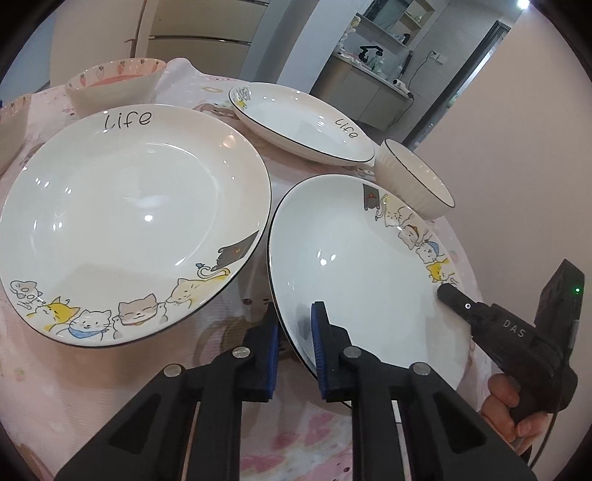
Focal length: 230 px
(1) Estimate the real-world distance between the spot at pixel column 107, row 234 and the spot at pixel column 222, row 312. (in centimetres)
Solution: Around 8.9 centimetres.
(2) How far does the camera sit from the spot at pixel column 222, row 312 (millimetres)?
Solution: It's roughly 118 millimetres from the lens.
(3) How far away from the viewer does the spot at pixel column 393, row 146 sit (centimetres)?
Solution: Estimated at 24.6 centimetres.
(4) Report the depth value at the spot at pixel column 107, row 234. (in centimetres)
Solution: I'd estimate 10.6 centimetres.
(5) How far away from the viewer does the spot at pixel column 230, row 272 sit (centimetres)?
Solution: The camera is 9.9 centimetres from the spot at pixel column 230, row 272.
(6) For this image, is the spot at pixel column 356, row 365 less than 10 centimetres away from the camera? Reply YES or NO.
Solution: YES
